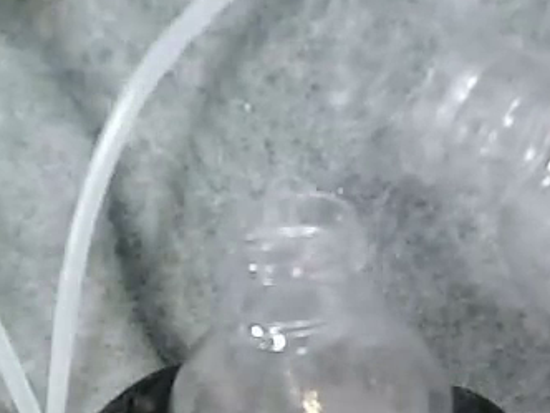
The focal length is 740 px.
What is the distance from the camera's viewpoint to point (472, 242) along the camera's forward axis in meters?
0.117

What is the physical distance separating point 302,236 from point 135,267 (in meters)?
0.028

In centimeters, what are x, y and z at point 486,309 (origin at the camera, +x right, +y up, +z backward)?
(3.5, -1.7, -12.1)

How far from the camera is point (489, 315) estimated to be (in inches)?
4.76

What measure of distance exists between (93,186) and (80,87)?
0.015m

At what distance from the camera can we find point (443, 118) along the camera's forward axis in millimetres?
111

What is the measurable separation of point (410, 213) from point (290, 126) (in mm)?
23

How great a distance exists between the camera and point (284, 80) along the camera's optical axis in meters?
0.112

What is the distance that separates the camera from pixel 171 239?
0.398ft

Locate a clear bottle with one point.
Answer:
(307,332)

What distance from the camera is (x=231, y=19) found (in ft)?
0.361

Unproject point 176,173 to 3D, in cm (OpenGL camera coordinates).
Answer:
(-1.5, 0.5, -11.8)

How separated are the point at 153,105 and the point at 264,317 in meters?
0.037

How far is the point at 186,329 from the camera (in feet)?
0.411

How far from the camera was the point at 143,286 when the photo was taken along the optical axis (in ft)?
0.408
